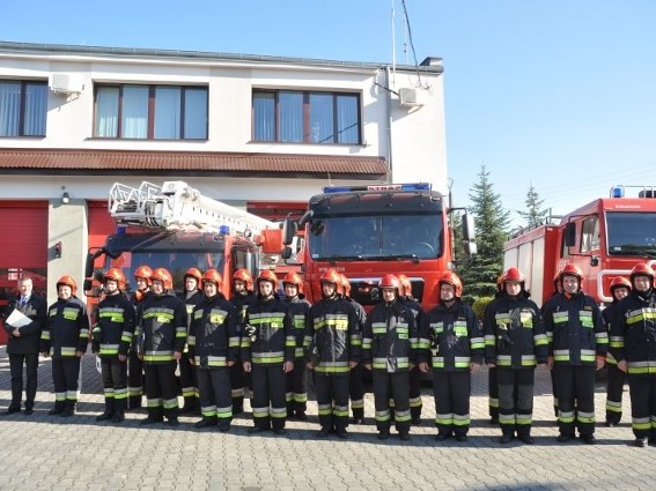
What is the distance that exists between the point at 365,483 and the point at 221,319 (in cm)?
275

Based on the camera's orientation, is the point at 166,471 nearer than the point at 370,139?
Yes

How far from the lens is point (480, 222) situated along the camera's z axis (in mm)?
29510

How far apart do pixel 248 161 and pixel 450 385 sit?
11.7 metres

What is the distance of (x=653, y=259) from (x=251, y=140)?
11.7 metres

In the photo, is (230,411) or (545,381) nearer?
(230,411)

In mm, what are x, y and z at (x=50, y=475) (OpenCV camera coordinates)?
(-2465, 2044, 5218)

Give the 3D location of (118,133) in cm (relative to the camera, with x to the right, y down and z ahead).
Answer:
(-610, -327, 1712)

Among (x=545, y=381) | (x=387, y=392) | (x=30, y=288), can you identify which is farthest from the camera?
(x=545, y=381)

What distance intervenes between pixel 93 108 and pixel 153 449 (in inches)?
531

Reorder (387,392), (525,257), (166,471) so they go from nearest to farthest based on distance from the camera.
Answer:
(166,471), (387,392), (525,257)

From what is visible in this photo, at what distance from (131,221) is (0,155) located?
930 cm

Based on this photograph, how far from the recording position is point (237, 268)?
31.2ft

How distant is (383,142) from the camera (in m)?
17.7

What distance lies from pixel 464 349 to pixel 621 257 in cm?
402

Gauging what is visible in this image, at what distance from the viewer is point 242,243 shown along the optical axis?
9967 millimetres

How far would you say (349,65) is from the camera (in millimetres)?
17916

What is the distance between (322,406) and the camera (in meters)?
6.52

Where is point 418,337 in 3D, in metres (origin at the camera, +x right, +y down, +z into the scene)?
(0.99, 1.02, 6.42)

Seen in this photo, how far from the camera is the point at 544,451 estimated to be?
229 inches

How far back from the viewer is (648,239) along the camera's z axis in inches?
352

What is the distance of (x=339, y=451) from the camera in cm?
589

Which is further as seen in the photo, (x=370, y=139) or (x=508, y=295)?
(x=370, y=139)
